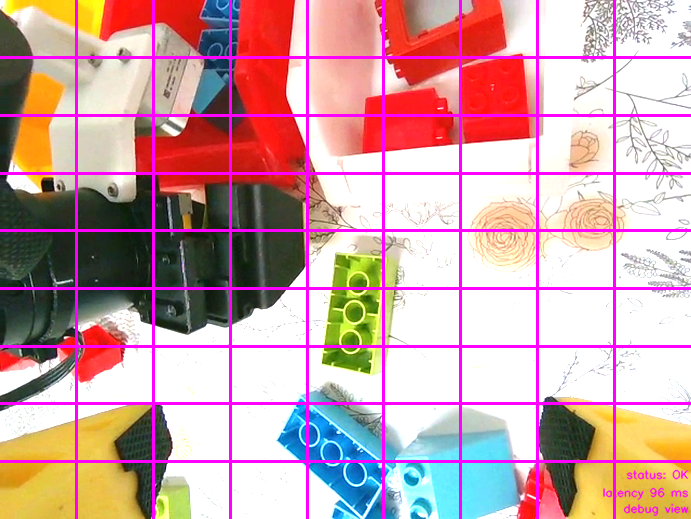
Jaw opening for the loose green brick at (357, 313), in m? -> 0.036
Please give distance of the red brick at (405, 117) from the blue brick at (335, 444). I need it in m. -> 0.179
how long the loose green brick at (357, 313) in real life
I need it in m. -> 0.064
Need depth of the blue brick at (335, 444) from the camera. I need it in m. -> 0.232
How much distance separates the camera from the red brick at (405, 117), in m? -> 0.218
